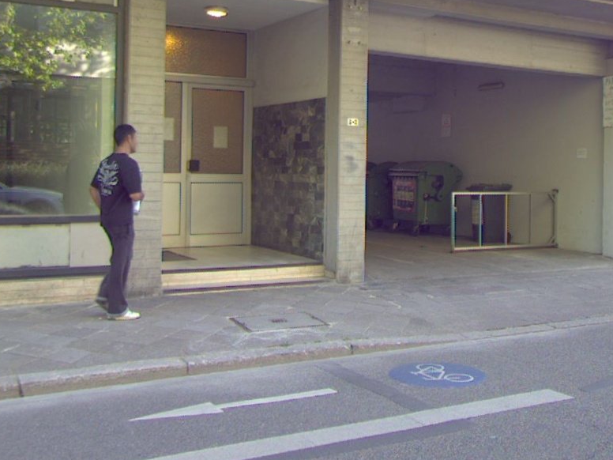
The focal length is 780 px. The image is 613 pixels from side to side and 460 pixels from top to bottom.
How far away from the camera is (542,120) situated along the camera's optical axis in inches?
535

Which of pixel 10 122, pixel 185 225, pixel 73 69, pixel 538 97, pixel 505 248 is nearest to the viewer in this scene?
pixel 73 69

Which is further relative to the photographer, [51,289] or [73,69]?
[73,69]

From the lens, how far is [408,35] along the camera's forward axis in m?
10.4

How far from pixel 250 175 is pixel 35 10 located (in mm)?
3992

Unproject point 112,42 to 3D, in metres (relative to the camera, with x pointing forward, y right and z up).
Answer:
(8.14, -2.04, 1.90)

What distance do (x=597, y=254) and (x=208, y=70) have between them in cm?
653

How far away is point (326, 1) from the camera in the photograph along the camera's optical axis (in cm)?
938

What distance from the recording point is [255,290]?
863 centimetres

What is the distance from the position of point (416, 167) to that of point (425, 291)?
6447 millimetres

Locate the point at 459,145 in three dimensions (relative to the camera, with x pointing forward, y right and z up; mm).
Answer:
(15625, 3121, 1664)

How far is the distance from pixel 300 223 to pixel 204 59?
2.90 m

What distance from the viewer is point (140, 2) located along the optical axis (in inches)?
319

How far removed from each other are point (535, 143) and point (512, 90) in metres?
1.14

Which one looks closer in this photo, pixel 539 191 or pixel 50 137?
pixel 50 137

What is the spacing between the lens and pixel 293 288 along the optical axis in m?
8.79

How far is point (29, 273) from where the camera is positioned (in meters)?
7.89

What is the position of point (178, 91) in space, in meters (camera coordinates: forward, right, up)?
(10.95, -1.79, 1.89)

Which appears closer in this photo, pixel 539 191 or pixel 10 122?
pixel 539 191

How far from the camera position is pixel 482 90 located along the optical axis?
14.9 meters

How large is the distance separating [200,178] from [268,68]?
182cm

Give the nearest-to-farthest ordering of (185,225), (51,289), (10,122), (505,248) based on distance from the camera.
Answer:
(51,289)
(185,225)
(505,248)
(10,122)

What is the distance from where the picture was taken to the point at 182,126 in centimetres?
1103
